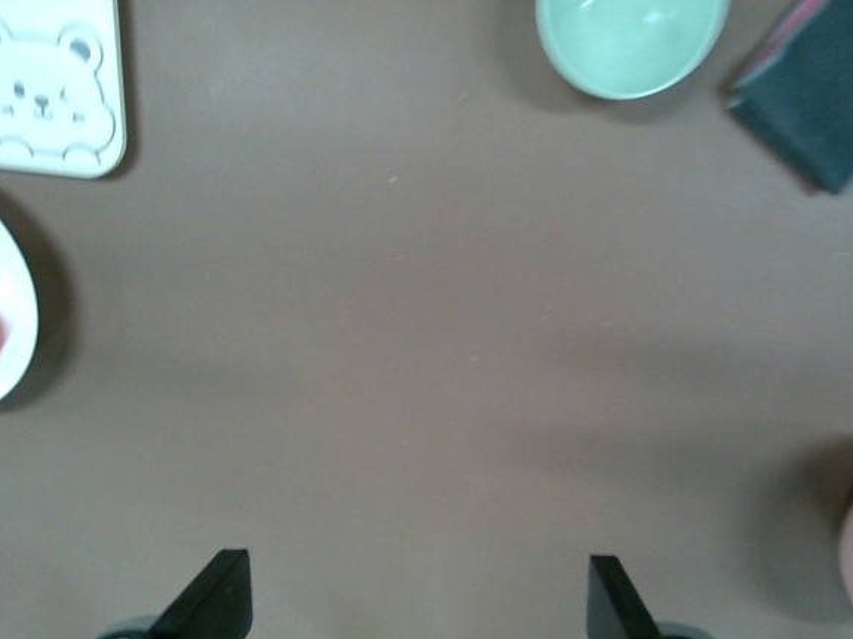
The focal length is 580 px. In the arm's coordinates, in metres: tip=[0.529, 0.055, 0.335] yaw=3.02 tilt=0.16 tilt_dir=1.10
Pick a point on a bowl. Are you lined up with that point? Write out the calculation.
Bowl: at (614, 48)
Where the gripper would land: (467, 321)
Error right in the picture ≈ 0.112 m
Error up in the picture ≈ 0.208 m
Picture right, in the arm's axes = (cos(yaw), sin(yaw)) = (cos(3.02), sin(3.02)) = (-0.993, 0.121)
Picture up, in the arm's axes = (-sin(yaw), cos(yaw)) = (-0.121, -0.993)
Move = error right * picture right + error up * picture up = 0.112 * (-0.993, 0.121) + 0.208 * (-0.121, -0.993) = (-0.136, -0.193) m
Goal = tip + move = (0.529, 0.055) + (-0.136, -0.193) = (0.393, -0.138) m
Length of the move = sqrt((-0.136)^2 + (-0.193)^2) = 0.236 m
Lined up (within 0.02 m)? 0.236 >= 0.02, so no
